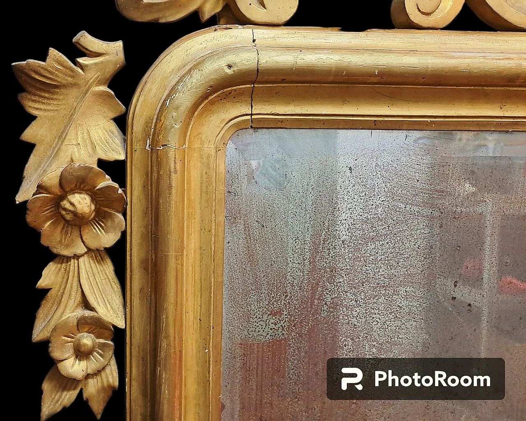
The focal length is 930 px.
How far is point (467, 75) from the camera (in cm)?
82.6
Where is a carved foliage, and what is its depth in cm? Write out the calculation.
Location: (71, 109)
Endpoints: (26, 199), (93, 38)
Apparent size = √((93 - 26)² + (199 - 38)²) = 174 px
Real size ≈ 15.3 cm
Depth = focal length × real size / apparent size = 930 × 15.3 / 174 = 81.8 cm
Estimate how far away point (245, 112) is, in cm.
83.5
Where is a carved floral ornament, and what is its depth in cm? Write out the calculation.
Location: (76, 216)
Endpoints: (73, 40), (97, 416)
Apparent size = √((97 - 73)² + (416 - 40)²) = 377 px
Real size ≈ 33.3 cm
Depth = focal length × real size / apparent size = 930 × 33.3 / 377 = 82.1 cm
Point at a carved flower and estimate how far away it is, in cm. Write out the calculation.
Location: (77, 210)
Endpoints: (27, 212), (123, 208)
Apparent size = √((123 - 27)² + (212 - 208)²) = 96 px
Real size ≈ 8.4 cm
Depth = focal length × real size / apparent size = 930 × 8.4 / 96 = 81.4 cm
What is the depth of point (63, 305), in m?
0.834
